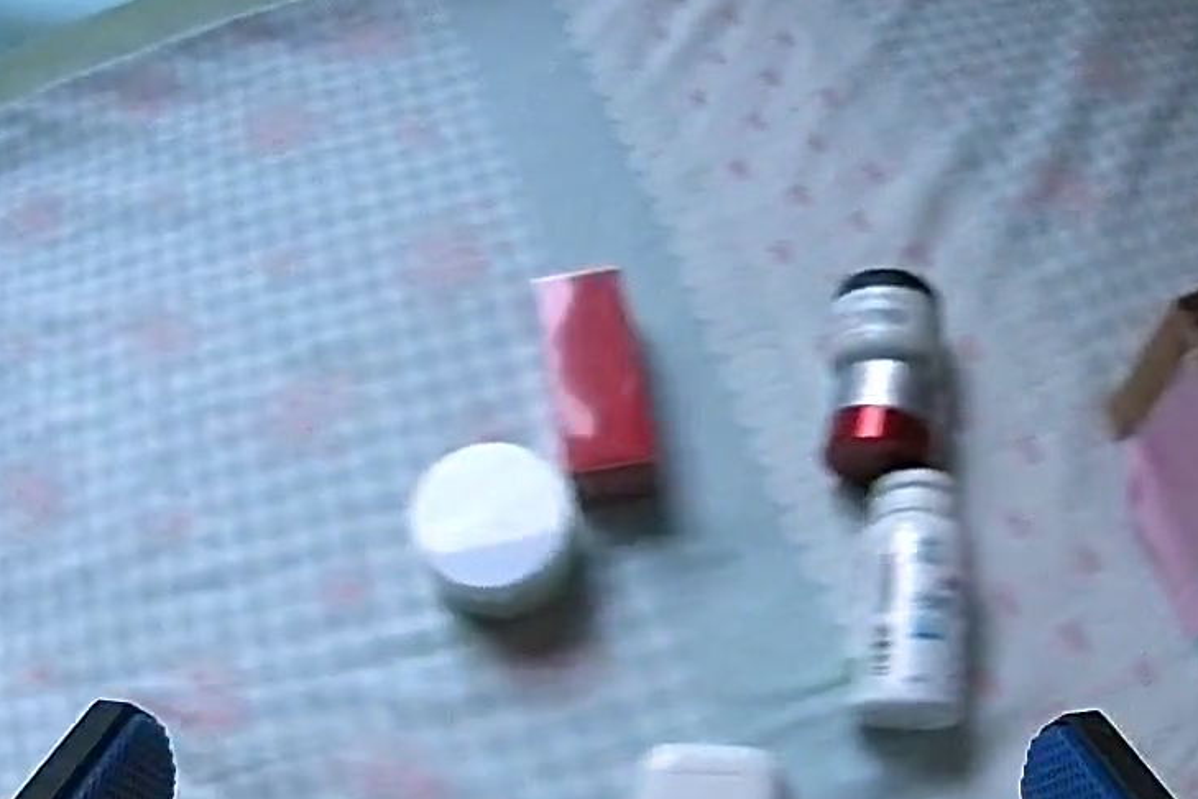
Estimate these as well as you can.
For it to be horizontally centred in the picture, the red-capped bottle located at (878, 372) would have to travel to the left.
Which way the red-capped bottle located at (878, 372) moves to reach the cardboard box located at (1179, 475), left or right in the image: right.
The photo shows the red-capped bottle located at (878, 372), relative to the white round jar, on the right.
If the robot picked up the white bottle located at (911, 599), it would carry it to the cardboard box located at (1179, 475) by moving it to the right in the frame.
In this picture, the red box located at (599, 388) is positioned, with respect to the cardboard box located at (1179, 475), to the left.
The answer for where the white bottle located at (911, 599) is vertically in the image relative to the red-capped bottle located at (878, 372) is down.
